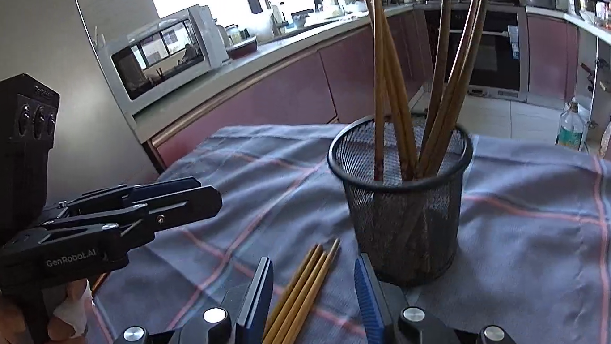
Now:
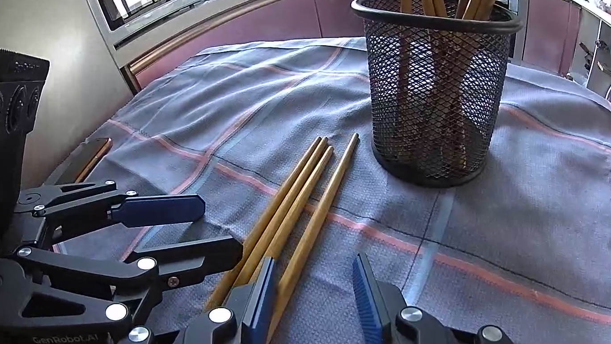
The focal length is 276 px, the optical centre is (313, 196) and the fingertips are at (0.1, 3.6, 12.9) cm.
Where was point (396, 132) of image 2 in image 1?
[374, 246]
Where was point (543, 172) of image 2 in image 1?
[506, 260]
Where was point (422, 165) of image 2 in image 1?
[394, 271]
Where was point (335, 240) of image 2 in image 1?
[324, 332]
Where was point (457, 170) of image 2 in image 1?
[423, 273]
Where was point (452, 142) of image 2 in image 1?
[417, 252]
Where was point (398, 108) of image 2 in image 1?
[374, 228]
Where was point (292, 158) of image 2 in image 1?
[295, 261]
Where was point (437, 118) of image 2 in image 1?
[403, 236]
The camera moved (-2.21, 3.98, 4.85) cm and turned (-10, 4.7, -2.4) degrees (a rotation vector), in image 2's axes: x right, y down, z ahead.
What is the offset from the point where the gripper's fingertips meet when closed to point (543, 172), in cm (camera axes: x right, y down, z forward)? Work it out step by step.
Match in image 1: (506, 260)
Lens distortion: too large to triangulate
Estimated depth ≈ 13.5 cm
Right of the camera ≈ 15.4 cm
Down from the camera ≈ -1.6 cm
Offset = (right, down, depth) − fingertips = (15.4, -1.6, 13.5) − (0.1, 3.6, 12.9) = (15.3, -5.2, 0.6) cm
If I closed now, would that point be between the fingertips? no
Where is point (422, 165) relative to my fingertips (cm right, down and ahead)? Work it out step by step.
Match in image 1: (394, 271)
Lens distortion: too large to triangulate
Estimated depth ≈ 14.3 cm
Right of the camera ≈ 6.1 cm
Down from the camera ≈ -1.7 cm
Offset = (right, down, depth) − fingertips = (6.1, -1.7, 14.3) − (0.1, 3.6, 12.9) = (6.0, -5.3, 1.4) cm
If I closed now, would that point be between the fingertips? no
